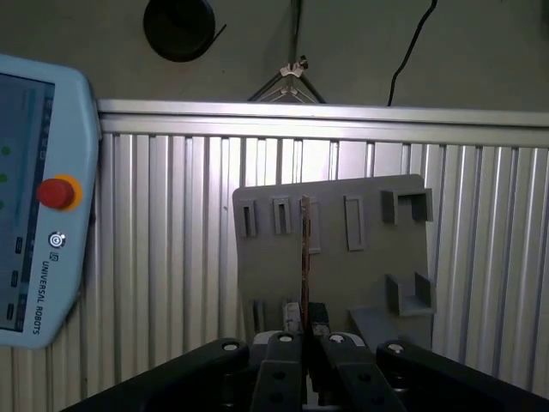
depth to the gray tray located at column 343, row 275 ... 37.1 cm
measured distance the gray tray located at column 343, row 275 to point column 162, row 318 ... 20.8 cm
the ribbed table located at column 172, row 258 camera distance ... 37.7 cm
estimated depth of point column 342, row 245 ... 36.8 cm
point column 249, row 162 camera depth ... 36.9 cm
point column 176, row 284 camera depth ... 37.9 cm
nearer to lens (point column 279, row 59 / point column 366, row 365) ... point column 366, row 365
